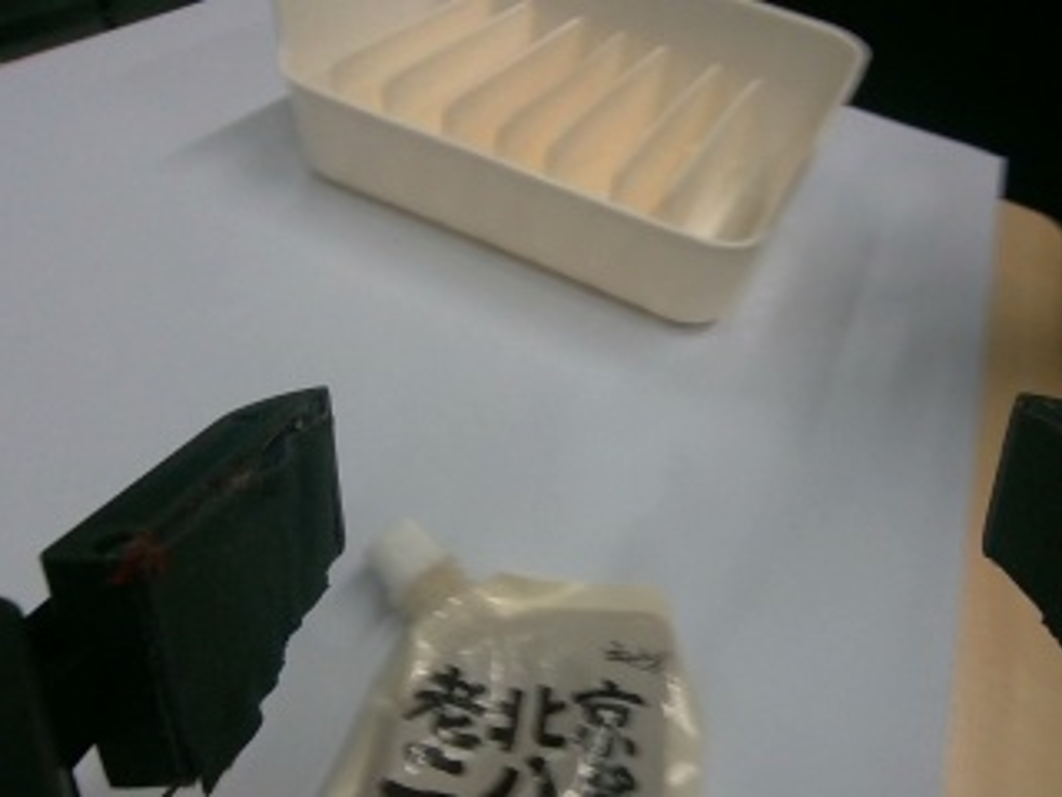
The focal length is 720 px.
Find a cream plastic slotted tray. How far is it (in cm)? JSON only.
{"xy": [589, 127], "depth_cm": 29.3}
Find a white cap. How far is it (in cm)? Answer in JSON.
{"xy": [403, 556], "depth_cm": 19.6}
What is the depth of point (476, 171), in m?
0.289
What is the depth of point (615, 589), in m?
0.220
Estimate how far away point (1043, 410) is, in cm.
8.1
